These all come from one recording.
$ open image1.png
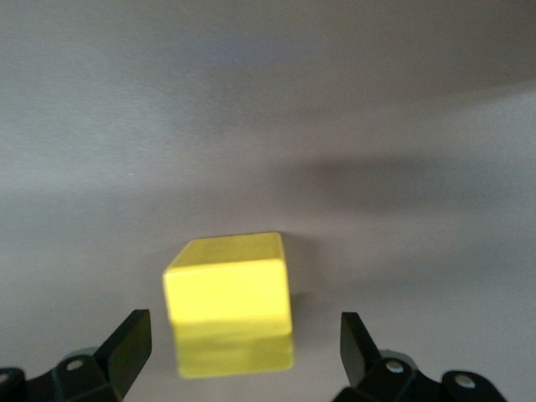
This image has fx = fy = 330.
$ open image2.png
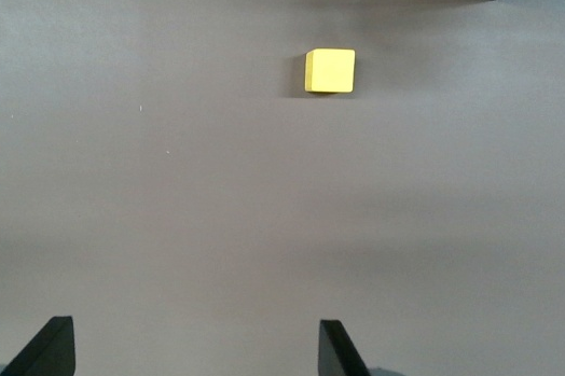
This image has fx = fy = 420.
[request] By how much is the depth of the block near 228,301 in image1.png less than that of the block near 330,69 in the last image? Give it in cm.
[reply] 36.4cm
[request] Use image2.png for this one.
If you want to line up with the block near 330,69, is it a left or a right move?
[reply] right
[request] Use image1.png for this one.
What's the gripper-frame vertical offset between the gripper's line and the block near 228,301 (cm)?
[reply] up 2.4cm
